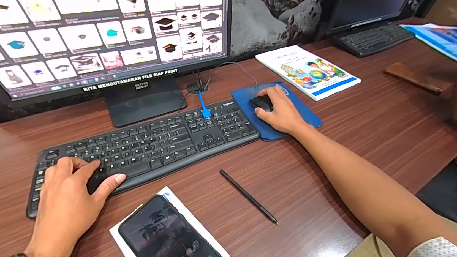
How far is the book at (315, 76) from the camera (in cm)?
69.6
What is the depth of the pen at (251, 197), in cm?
36.5
